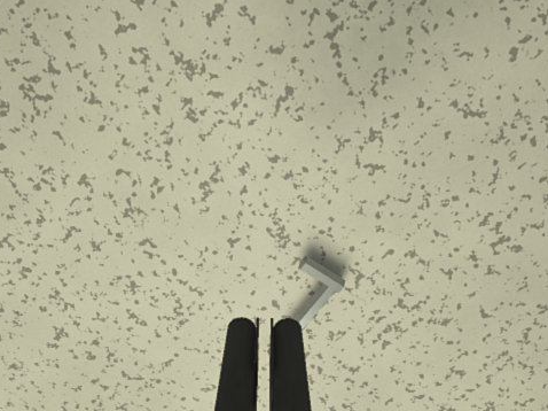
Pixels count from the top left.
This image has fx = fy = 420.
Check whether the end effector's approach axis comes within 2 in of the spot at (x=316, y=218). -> yes
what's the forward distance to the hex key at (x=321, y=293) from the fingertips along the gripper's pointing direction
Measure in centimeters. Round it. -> about 5 cm
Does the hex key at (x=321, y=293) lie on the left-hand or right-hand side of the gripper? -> right
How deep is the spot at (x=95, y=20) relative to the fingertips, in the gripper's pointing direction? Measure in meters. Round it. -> about 0.05 m
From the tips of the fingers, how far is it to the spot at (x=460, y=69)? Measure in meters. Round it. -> about 0.10 m
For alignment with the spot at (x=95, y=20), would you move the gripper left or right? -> left
